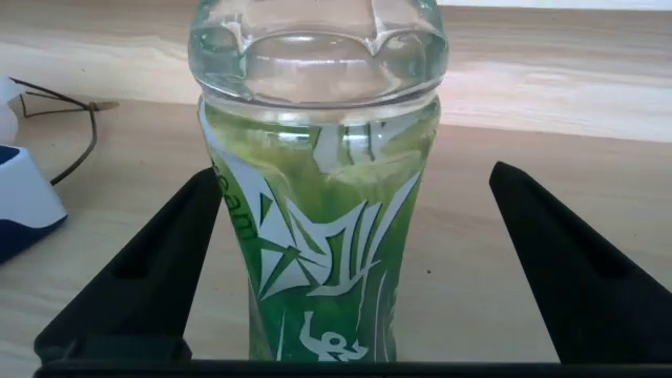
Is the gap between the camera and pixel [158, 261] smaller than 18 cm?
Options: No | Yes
Yes
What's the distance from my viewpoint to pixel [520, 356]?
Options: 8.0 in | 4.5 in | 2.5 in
8.0 in
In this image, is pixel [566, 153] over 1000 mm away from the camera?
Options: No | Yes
No
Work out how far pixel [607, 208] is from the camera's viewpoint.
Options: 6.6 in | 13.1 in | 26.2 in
13.1 in
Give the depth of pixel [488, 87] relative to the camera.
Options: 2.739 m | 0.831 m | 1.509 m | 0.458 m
0.458 m
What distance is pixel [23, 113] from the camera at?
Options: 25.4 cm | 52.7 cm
52.7 cm
